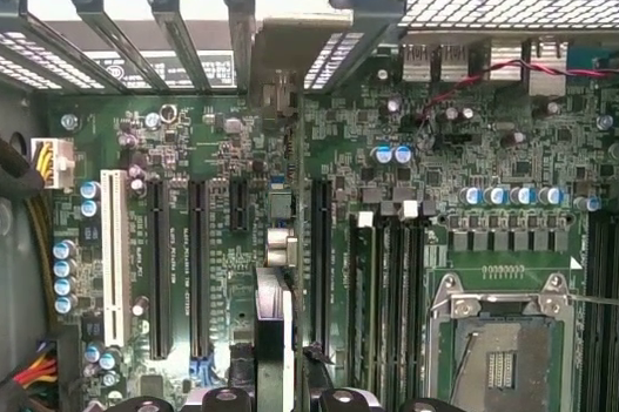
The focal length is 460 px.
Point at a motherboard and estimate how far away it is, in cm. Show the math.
Location: (426, 228)
Opposite edges: (55, 224), (593, 268)
Apparent span = sqrt((593 - 55)^2 + (268 - 224)^2) = 540 px
Actual span ≈ 27.8 cm
Depth = focal length * actual span / apparent span = 460 * 27.8 / 540 = 23.7 cm
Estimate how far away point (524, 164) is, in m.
0.234
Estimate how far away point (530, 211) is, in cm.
23.5
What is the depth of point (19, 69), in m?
0.180
